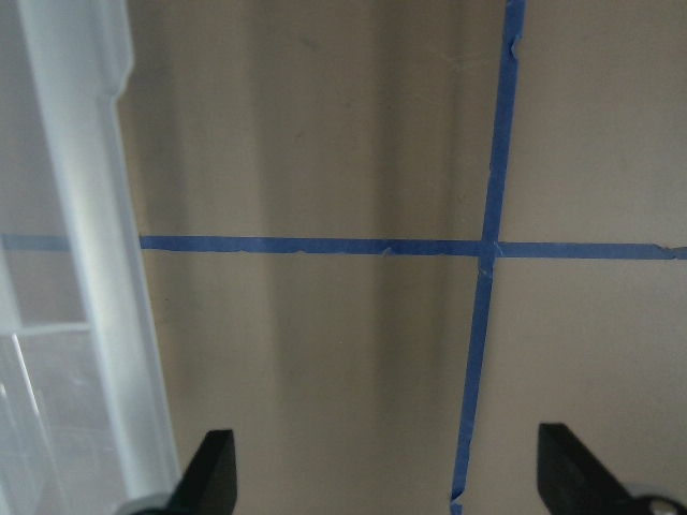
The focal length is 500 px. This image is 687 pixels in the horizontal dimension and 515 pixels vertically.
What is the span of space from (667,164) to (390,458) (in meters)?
0.26

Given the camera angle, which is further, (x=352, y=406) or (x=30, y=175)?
(x=352, y=406)

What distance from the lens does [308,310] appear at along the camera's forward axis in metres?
0.32

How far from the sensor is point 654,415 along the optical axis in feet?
1.14

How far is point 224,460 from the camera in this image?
5.27 inches

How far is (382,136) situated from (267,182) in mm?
71

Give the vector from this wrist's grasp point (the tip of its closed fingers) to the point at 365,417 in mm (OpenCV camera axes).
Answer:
(2, 54, 188)

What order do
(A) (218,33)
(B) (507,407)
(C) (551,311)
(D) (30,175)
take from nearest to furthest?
(A) (218,33), (D) (30,175), (C) (551,311), (B) (507,407)

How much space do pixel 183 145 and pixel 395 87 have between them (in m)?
0.12

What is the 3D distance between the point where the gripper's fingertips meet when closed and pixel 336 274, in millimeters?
158

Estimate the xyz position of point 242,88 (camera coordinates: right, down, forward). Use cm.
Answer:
(-5.6, -9.2, 27.2)

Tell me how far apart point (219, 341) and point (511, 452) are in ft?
0.72

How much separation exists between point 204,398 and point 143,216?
0.13 meters

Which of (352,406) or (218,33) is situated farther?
(352,406)

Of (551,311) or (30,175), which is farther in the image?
(551,311)

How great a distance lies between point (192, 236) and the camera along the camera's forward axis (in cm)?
30.2

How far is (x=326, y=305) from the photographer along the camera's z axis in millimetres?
318

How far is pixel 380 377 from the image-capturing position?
0.34m

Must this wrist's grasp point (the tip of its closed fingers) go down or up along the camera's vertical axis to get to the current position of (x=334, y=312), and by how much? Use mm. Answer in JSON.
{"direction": "up", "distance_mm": 22}

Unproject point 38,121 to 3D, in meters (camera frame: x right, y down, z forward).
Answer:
(-0.172, -0.076, 0.278)

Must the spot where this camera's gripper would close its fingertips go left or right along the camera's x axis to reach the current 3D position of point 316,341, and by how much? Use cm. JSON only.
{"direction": "left", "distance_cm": 3.1}

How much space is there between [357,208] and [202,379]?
15.8 cm

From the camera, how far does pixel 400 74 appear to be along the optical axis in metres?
0.27

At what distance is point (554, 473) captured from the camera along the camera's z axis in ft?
0.44

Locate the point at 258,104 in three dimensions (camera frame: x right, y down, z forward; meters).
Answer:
(-0.048, -0.084, 0.275)

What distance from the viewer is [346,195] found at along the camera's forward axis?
11.52 inches

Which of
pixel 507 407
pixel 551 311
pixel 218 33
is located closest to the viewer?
pixel 218 33
